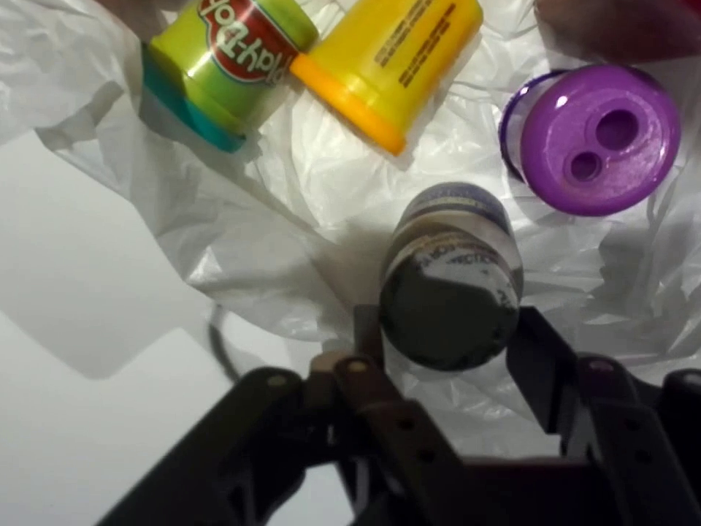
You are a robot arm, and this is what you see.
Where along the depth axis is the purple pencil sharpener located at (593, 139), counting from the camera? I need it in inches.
Around 6.3 inches.
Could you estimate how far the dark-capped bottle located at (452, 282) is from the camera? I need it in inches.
Around 5.7 inches.
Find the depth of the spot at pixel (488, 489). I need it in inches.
Around 3.5 inches.
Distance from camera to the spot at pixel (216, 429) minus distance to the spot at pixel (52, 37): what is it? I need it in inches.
Around -2.1 inches.
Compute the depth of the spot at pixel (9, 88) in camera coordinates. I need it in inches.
Around 6.5 inches.
